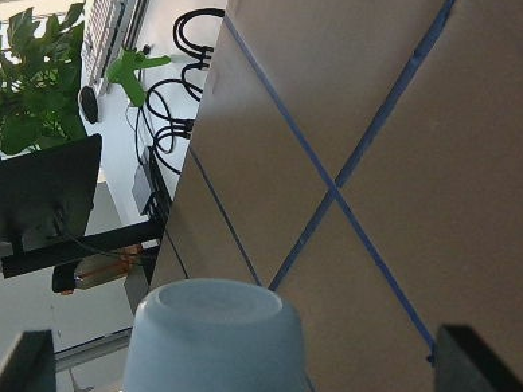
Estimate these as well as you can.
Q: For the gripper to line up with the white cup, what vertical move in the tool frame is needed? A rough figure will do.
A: 2 cm down.
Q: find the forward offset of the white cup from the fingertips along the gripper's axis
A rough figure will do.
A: Around 3 cm.
